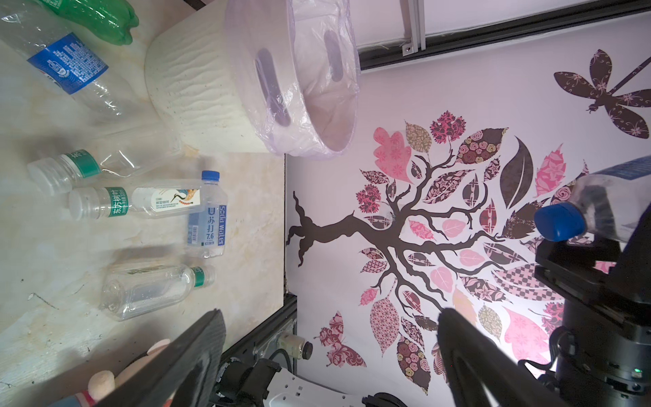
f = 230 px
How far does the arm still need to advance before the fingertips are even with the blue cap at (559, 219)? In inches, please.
Around 5.0 inches
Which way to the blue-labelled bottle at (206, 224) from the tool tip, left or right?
Left
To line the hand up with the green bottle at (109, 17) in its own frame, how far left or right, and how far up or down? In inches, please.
11.3 inches left, then 5.8 inches up
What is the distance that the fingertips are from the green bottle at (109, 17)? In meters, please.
Around 0.447 meters
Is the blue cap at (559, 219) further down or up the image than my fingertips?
Up
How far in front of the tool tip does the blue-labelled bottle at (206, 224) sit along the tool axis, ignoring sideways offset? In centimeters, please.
Around 30.7 centimeters
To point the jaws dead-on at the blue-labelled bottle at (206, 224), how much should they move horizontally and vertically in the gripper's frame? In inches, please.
9.1 inches left, then 6.2 inches down
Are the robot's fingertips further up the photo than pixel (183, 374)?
Yes
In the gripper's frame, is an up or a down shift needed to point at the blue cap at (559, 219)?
Down
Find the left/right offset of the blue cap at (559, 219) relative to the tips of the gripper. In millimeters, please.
233 millimeters right
